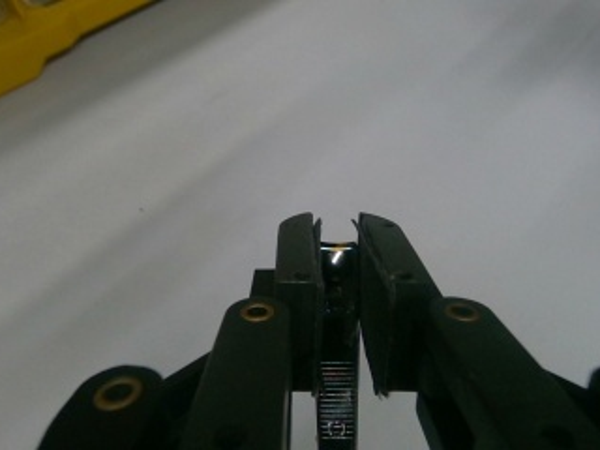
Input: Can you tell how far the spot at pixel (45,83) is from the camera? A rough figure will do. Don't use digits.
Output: Twenty-two centimetres.
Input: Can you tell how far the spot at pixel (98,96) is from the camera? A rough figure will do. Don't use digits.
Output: Twenty-two centimetres.
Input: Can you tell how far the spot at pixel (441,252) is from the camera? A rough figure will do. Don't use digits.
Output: Nineteen centimetres.
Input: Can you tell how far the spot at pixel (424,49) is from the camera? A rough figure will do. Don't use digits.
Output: Twenty-six centimetres.
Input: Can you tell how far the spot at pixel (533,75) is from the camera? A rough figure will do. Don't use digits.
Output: Twenty-six centimetres.
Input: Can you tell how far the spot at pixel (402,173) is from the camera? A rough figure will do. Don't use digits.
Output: Twenty-one centimetres.
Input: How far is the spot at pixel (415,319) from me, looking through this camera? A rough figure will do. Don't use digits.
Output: Seven centimetres.
